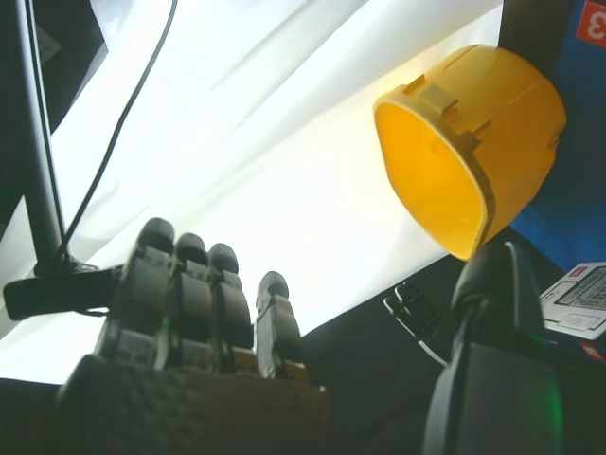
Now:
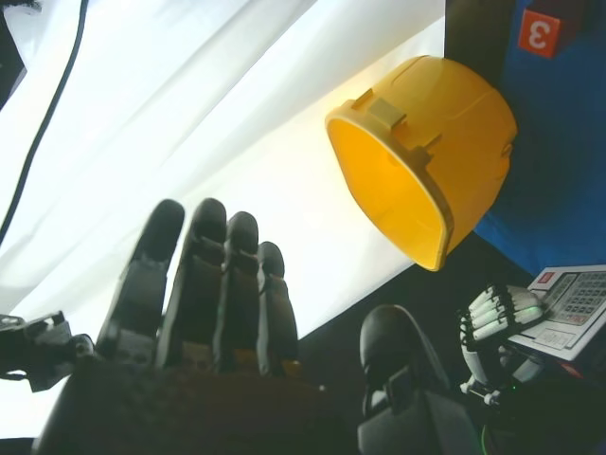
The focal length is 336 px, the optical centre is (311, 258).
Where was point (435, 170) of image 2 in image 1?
[481, 155]
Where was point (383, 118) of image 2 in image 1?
[435, 102]
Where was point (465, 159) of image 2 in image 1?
[511, 147]
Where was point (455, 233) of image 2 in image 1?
[495, 222]
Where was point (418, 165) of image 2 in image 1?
[466, 149]
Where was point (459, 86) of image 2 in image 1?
[511, 75]
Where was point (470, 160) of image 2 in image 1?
[516, 148]
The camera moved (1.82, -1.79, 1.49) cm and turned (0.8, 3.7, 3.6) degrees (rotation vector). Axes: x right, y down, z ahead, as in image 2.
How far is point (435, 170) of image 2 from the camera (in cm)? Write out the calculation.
Match in image 1: (481, 155)
Lens distortion: too large to triangulate
Depth: about 24.3 cm
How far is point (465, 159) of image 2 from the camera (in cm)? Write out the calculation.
Match in image 1: (511, 147)
Lens distortion: too large to triangulate
Depth: about 25.4 cm
